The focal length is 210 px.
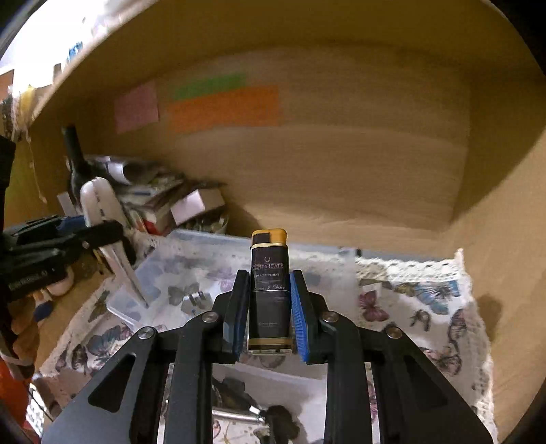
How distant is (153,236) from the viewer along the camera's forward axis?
1.127 feet

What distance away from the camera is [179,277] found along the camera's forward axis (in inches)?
12.42

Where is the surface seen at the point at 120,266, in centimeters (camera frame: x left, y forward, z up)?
(13.6, 15.8, -3.7)

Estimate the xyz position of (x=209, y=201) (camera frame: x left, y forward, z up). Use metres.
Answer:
(0.099, 0.349, 0.043)

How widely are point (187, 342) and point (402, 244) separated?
15.47 inches

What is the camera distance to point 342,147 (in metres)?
0.286

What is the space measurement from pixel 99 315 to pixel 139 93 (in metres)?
0.422

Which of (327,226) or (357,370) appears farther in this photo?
(327,226)

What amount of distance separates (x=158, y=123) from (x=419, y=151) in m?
0.466

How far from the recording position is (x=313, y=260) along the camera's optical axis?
1.049 ft

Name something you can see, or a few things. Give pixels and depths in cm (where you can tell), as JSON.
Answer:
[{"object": "back wall", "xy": [341, 171], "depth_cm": 30.7}, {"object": "clear plastic box", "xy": [164, 270]}, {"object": "black lighter", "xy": [269, 290], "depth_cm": 11.2}]

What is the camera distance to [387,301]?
0.800ft

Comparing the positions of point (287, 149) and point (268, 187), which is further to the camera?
point (268, 187)

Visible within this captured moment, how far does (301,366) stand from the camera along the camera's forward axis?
0.191 meters

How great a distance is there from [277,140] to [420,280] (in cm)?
31.2

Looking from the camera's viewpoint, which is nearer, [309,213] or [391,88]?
[391,88]

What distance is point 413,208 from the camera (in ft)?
0.975

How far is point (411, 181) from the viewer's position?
0.275 meters
